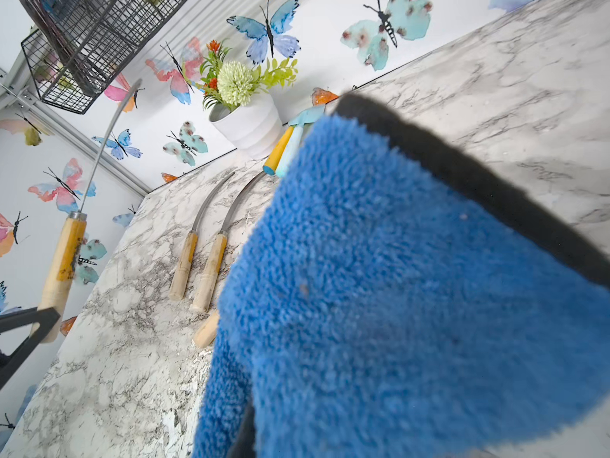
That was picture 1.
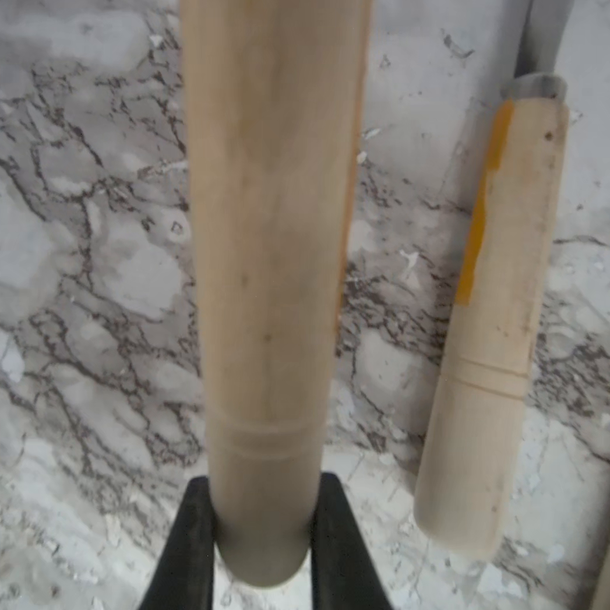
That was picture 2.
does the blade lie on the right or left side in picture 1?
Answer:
left
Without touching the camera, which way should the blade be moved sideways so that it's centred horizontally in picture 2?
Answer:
left
